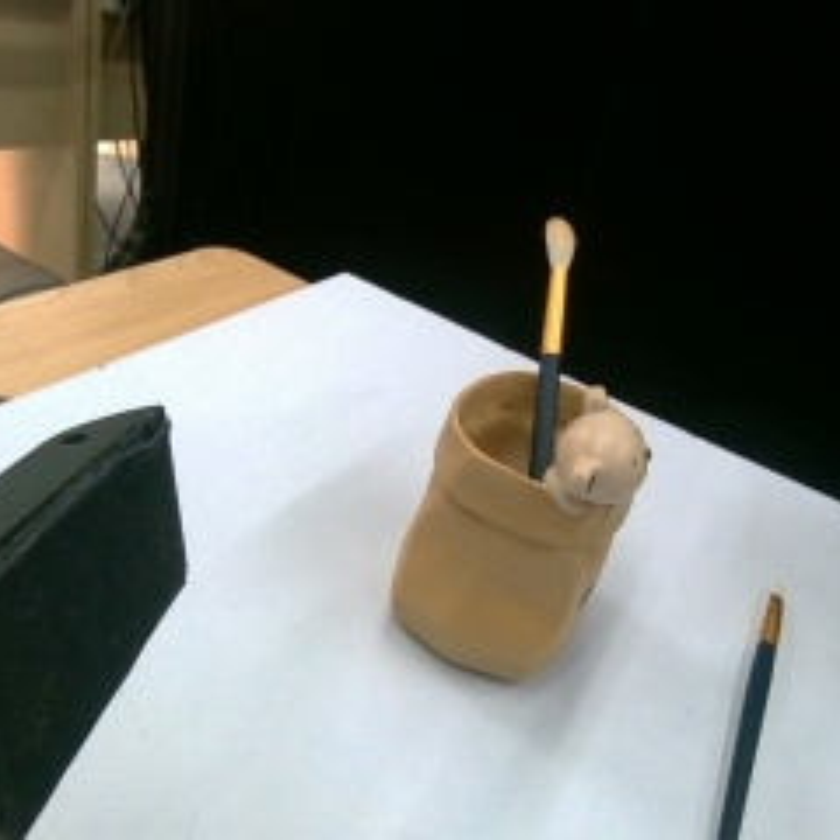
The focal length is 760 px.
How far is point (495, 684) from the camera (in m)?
0.256
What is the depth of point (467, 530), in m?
0.236
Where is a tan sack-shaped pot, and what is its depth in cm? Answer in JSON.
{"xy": [505, 551], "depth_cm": 23.3}
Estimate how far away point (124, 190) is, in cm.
174.6
